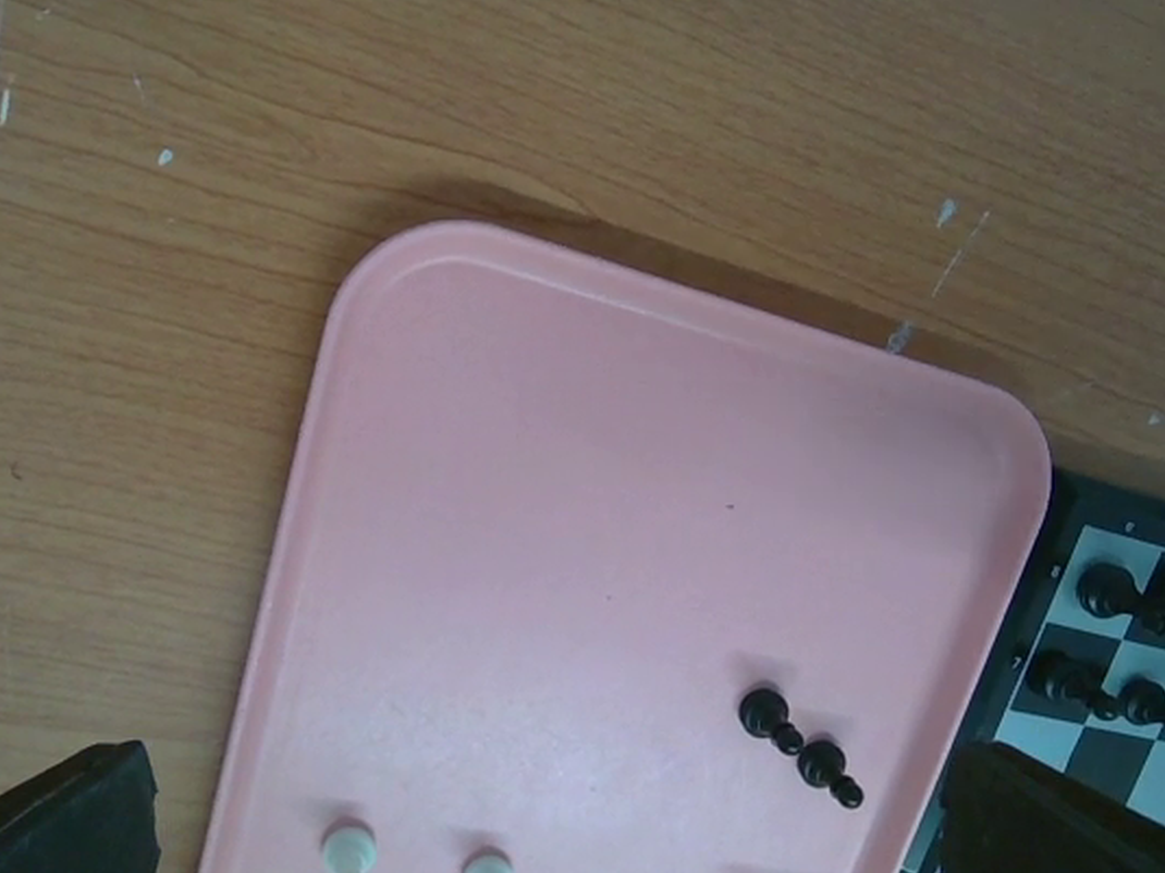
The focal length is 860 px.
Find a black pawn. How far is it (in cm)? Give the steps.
Pixel: (819, 763)
Edges: (812, 744), (843, 806)
Span in pixels = √((843 - 812)² + (806 - 744)²) = 69 px
Real span ≈ 2.2 cm
Depth = focal length × real span / span in pixels = 860 × 2.2 / 69 = 27.4 cm
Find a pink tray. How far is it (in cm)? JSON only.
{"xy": [597, 497], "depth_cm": 24.4}
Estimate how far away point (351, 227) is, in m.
0.22
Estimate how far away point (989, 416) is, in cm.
25.8
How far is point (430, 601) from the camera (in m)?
0.24
